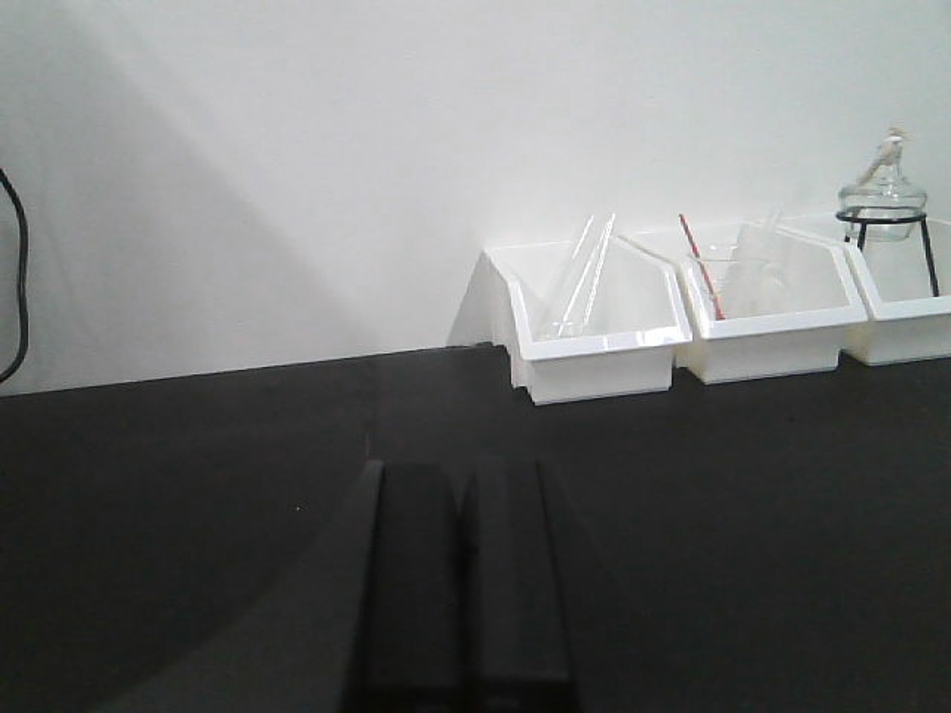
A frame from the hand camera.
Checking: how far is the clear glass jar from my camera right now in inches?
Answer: 28.4 inches
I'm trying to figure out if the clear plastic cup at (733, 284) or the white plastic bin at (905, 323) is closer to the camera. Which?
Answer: the white plastic bin
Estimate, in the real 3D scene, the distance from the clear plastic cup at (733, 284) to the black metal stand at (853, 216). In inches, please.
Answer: 5.8 inches
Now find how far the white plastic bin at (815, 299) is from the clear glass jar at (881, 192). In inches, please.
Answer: 5.0 inches
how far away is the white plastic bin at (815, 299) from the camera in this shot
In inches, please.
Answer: 27.8 inches
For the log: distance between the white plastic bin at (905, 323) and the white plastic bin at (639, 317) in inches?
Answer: 9.2 inches
